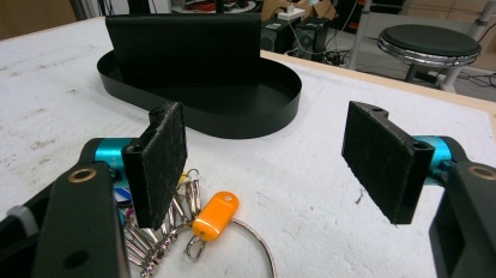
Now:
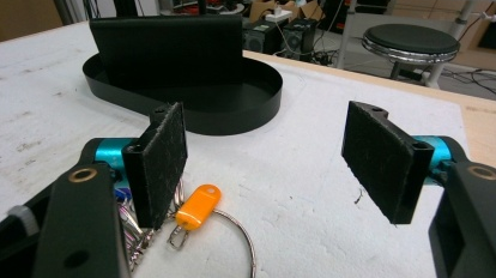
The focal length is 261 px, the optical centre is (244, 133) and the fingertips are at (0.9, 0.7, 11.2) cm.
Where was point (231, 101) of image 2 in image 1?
[247, 103]
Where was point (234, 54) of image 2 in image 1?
[251, 54]
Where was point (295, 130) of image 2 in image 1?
[314, 135]
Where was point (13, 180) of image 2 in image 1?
[27, 179]
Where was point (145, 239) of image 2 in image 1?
[161, 248]
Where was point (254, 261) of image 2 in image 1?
[274, 276]
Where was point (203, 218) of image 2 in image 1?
[221, 228]
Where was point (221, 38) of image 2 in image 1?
[238, 38]
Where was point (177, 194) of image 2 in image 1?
[194, 201]
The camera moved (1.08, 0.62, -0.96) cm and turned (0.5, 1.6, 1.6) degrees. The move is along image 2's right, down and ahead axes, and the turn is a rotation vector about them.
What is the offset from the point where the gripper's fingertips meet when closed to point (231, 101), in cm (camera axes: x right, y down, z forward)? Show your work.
Same point in image 1: (247, 103)
Lens distortion: small
Without the rotation = (247, 103) rotated by (-0.5, -1.6, -1.6) degrees = (239, 105)
Parallax in x = 239 − 231 = 8 px, too small to triangulate
Estimated depth ≈ 34.3 cm
Right of the camera = (x − centre x) × depth / focal length = (231 − 244) × 34.3 / 261 = -1.7 cm
Down from the camera = (y − centre y) × depth / focal length = (101 − 133) × 34.3 / 261 = -4.2 cm
Offset = (right, down, depth) − fingertips = (-1.7, -4.2, 34.3) − (0.9, 0.7, 11.2) = (-2.6, -4.9, 23.1) cm
Would the fingertips close on that exact spot? no
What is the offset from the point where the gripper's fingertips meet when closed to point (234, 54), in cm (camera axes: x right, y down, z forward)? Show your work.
Same point in image 1: (251, 54)
Lens distortion: small
Without the rotation = (251, 54) rotated by (-0.5, -1.6, -1.6) degrees = (242, 56)
Parallax in x = 242 − 234 = 8 px, too small to triangulate
Estimated depth ≈ 35.1 cm
Right of the camera = (x − centre x) × depth / focal length = (234 − 244) × 35.1 / 261 = -1.3 cm
Down from the camera = (y − centre y) × depth / focal length = (54 − 133) × 35.1 / 261 = -10.6 cm
Offset = (right, down, depth) − fingertips = (-1.3, -10.6, 35.1) − (0.9, 0.7, 11.2) = (-2.2, -11.3, 23.9) cm
Would the fingertips close on that exact spot? no
